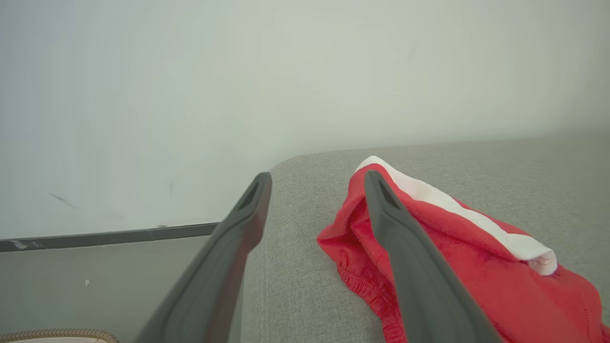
Input: How far from the camera would you say pixel 45,132 is (centimeters)?
Output: 38.2 centimetres
Input: Estimate the distance from the camera to pixel 348,94. Answer in centimeters.
Output: 44.4 centimetres
Input: what is distance of pixel 326,105 to the camera
Answer in centimeters.
Output: 44.7 centimetres
